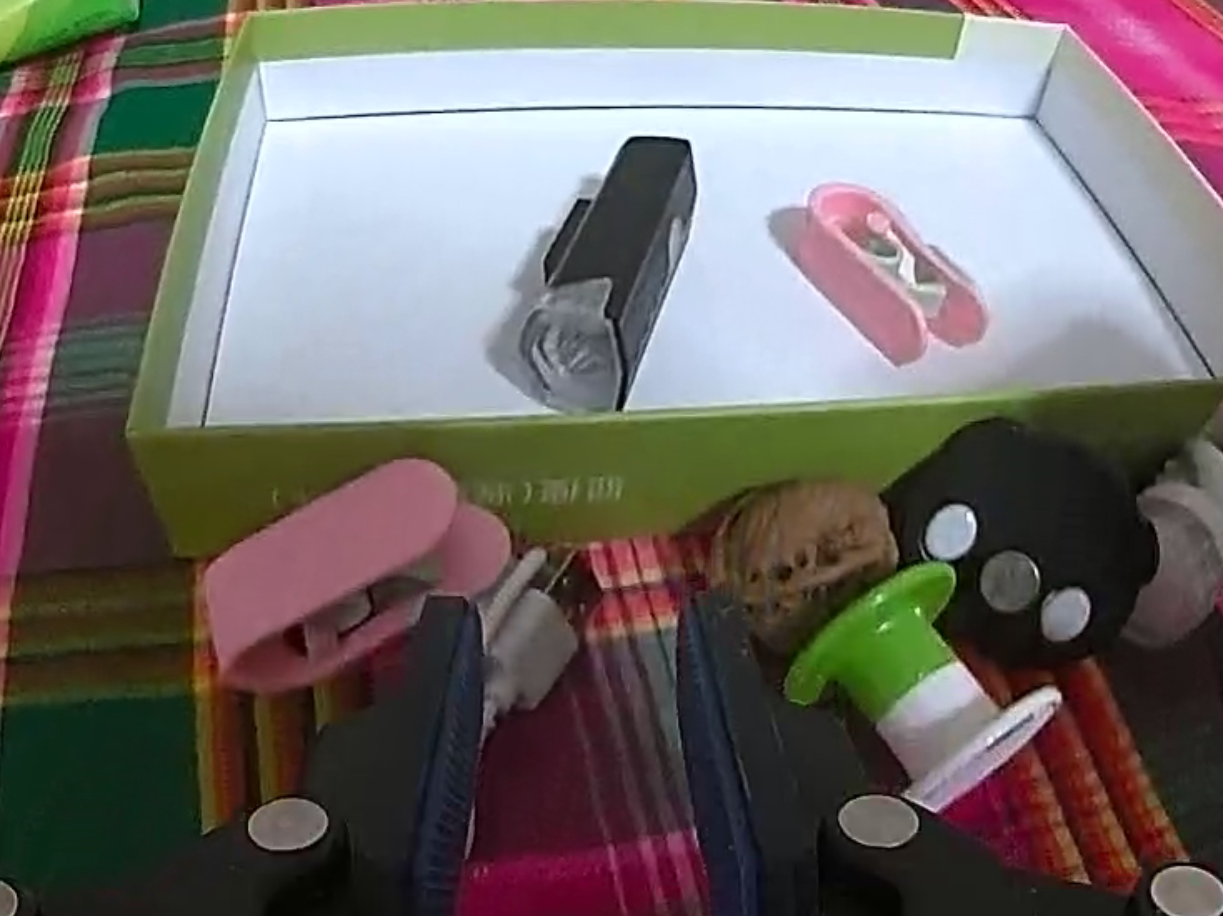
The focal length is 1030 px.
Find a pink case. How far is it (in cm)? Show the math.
Pixel: (895, 277)
Edge pixels: (805, 198), (956, 349)
Size in pixels = sqrt((956 - 805)^2 + (349 - 198)^2) = 214 px
True size ≈ 5.0 cm
Distance from the camera = focal length * true size / size in pixels = 1030 * 5.0 / 214 = 24.1 cm
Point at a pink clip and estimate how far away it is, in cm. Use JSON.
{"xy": [329, 585], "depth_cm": 14.9}
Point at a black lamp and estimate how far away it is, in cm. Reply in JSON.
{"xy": [604, 277], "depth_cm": 19.8}
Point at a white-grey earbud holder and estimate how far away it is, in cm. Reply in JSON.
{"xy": [1195, 552], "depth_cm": 16.0}
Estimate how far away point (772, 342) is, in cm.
22.4
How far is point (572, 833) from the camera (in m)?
0.148
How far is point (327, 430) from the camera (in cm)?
15.5
